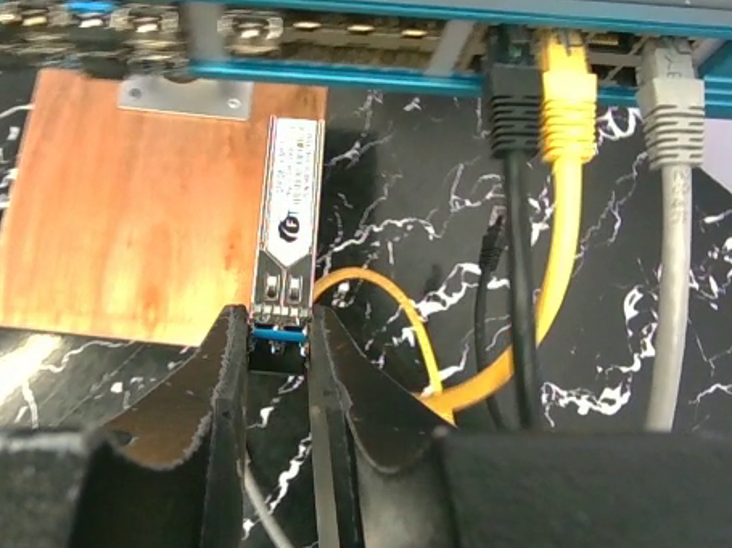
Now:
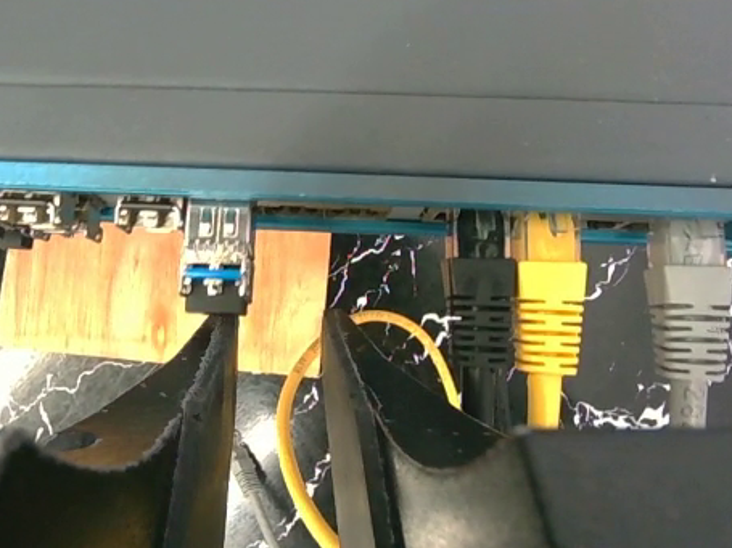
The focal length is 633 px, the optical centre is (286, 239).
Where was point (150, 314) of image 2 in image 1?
[142, 292]
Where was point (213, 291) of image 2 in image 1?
moved
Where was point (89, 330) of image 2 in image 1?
[79, 307]
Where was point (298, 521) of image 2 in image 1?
[282, 500]
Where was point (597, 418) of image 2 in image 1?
[563, 397]
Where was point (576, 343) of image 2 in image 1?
[591, 133]
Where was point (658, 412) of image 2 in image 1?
[616, 391]
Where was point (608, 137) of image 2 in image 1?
out of view
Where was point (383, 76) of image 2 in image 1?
out of view
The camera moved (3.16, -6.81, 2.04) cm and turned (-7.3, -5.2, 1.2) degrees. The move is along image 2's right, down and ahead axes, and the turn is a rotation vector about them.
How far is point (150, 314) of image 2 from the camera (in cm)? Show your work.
Same point in image 1: (142, 292)
Lens distortion: small
Corrected for the turn = (142, 292) rotated by (7.3, 5.2, -1.2) degrees = (202, 213)
Disparity in y = 213 - 314 = -101 px
Pixels from centre = 213 - 239 = -26 px
Depth = (focal length · move down - pixels from centre · move ahead) / disparity = (633 · (-6.81) - (-26) · 2.04) / (-101) = (-4310.73 - (-53.04)) / (-101) = -4257.69 / (-101) = 42.2 cm
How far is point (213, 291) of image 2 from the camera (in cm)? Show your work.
Same point in image 1: it moved, so can't triangulate
Depth by eye ≈ 12.7 cm
